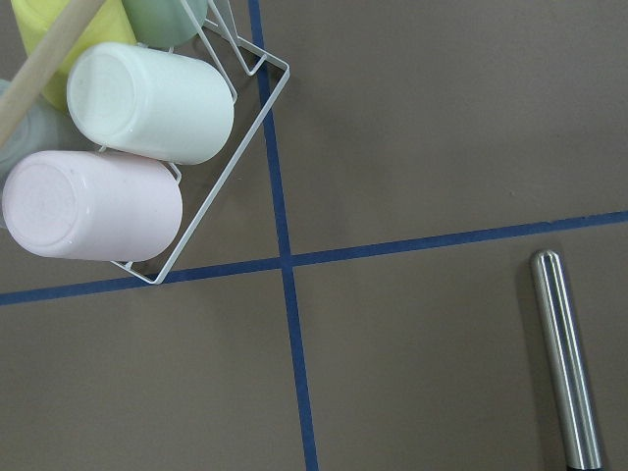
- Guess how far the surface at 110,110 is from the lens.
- 0.254 m.
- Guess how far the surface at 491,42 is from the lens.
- 0.425 m.
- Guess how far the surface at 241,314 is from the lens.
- 0.391 m.
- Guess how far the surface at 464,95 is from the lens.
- 0.418 m.
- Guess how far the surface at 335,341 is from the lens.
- 0.387 m.
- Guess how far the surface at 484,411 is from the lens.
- 0.379 m.
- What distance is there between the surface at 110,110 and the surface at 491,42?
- 0.345 m.
